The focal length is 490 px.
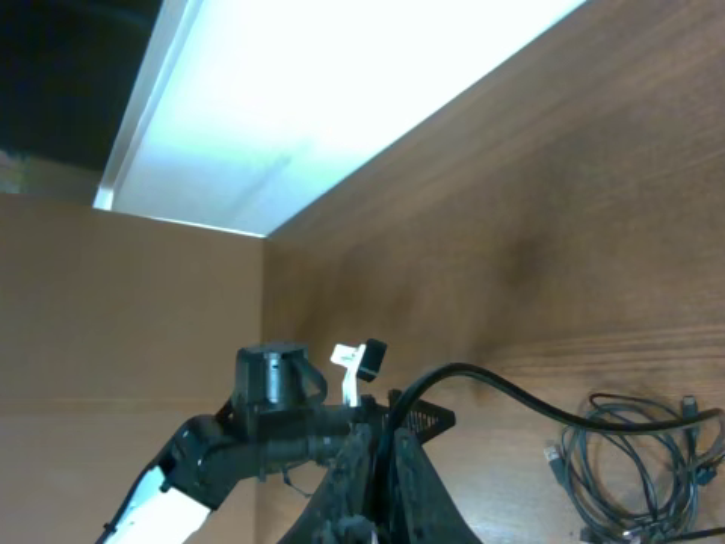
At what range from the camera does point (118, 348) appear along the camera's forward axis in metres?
1.060

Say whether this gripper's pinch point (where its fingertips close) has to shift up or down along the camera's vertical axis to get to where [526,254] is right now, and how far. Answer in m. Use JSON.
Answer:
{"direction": "up", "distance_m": 0.055}

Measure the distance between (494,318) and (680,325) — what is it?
0.220 meters

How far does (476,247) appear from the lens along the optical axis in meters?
0.649

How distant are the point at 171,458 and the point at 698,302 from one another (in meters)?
0.496

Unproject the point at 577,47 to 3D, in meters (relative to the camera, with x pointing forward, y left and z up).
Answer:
(0.556, -0.252, 0.262)

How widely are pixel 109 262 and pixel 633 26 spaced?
1.050 metres

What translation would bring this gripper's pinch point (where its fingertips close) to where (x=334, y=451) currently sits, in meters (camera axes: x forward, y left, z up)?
(0.406, 0.033, -0.147)

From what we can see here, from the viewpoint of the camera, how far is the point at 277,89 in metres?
0.723

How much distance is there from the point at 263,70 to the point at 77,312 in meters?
0.675

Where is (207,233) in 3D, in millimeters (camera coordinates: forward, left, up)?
(1222, 377, 95)

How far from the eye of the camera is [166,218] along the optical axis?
117.4 cm

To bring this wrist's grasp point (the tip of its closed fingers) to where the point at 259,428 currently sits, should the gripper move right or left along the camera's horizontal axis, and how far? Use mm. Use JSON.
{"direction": "left", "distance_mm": 105}

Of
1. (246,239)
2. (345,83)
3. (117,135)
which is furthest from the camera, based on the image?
(246,239)

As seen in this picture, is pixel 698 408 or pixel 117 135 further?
pixel 117 135

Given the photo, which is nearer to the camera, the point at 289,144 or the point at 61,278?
the point at 289,144

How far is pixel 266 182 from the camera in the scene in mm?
1002

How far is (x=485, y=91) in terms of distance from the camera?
0.677 m

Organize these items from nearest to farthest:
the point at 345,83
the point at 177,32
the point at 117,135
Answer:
the point at 177,32
the point at 345,83
the point at 117,135

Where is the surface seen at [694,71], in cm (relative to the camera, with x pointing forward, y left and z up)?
(44.2, -31.3, 18.9)

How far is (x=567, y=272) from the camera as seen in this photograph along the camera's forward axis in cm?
52.8

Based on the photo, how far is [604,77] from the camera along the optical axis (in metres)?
0.520

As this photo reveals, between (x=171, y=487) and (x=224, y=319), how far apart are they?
76.9 cm

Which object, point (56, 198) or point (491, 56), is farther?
point (56, 198)

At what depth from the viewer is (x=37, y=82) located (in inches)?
32.41

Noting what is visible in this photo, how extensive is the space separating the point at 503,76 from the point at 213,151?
1.701 ft

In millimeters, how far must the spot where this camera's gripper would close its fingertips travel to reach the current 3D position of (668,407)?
431
